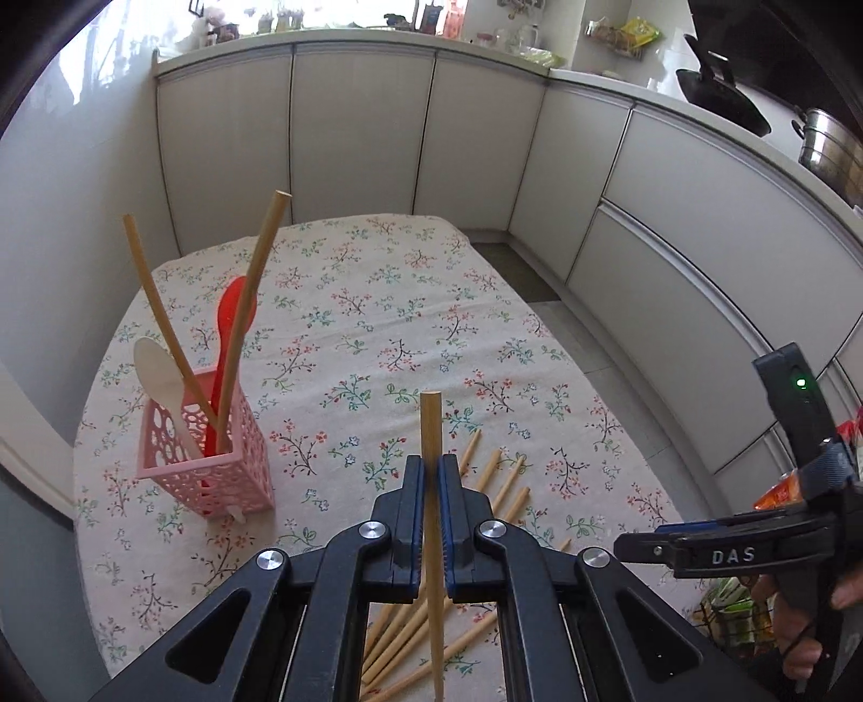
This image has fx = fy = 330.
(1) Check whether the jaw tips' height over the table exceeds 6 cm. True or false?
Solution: true
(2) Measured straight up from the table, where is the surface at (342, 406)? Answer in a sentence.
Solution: The surface at (342, 406) is 0.0 cm above the table.
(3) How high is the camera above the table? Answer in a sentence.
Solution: The camera is 26.7 cm above the table.
